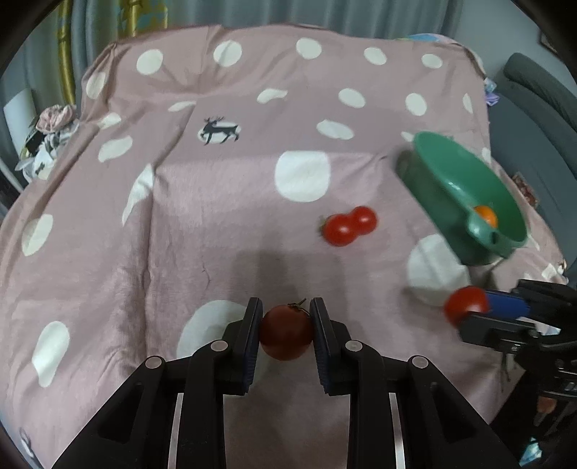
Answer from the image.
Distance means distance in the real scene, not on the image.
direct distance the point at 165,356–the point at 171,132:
0.321 m
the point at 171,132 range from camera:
0.286 m
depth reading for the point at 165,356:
0.124 m
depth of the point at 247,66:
0.385 m
